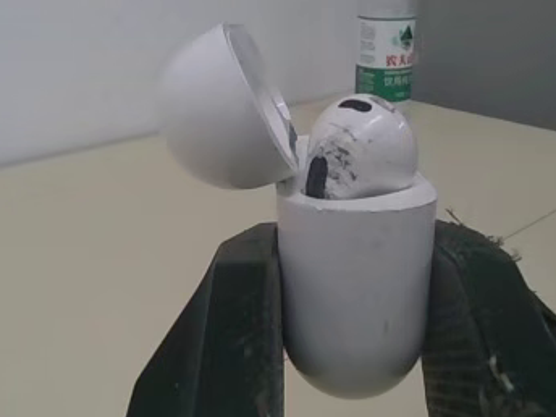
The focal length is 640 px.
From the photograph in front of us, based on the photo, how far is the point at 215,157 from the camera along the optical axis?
0.079 m

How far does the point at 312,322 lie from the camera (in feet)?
0.263

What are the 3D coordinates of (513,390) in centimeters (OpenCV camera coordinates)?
(2.3, 1.8, 6.1)

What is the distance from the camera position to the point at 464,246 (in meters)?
0.079

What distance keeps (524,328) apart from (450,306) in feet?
0.033

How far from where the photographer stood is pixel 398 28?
2.229 ft

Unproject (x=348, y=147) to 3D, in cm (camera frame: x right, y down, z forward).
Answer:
(0.9, -0.7, 7.7)

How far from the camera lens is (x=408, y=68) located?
0.704 m

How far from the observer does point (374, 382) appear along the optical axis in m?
0.081

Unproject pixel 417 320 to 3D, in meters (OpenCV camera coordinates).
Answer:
(0.018, 0.014, 0.081)

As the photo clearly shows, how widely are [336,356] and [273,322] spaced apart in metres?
0.014

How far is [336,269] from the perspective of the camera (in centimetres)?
7.7

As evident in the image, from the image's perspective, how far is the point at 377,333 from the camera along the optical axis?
7.9 cm

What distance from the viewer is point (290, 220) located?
79 mm
